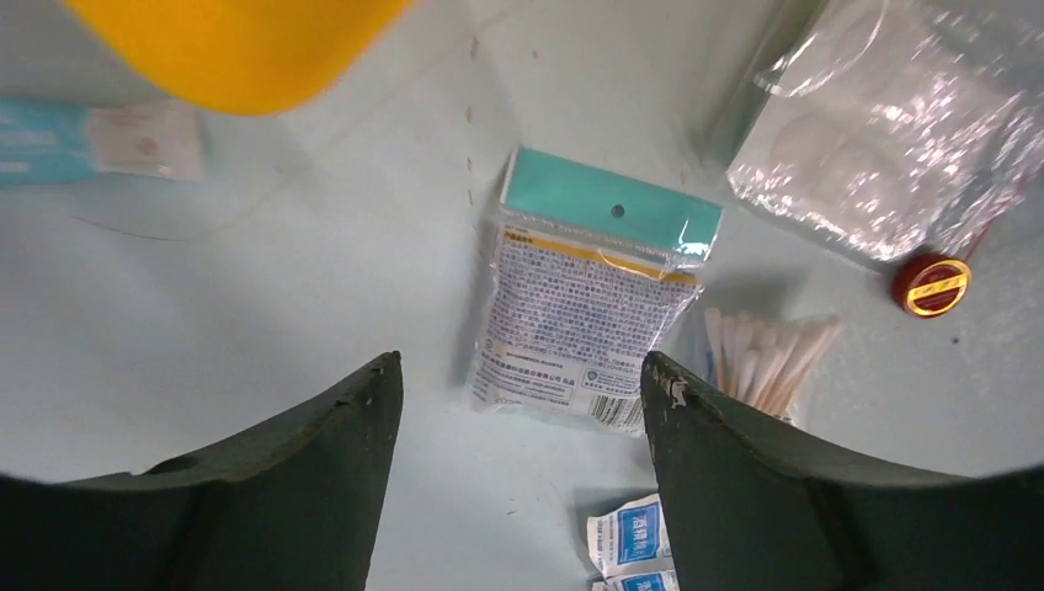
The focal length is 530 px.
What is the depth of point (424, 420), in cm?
21.4
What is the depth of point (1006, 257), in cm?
20.7
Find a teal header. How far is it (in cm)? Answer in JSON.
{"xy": [574, 193], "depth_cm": 18.0}
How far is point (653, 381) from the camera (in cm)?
13.4
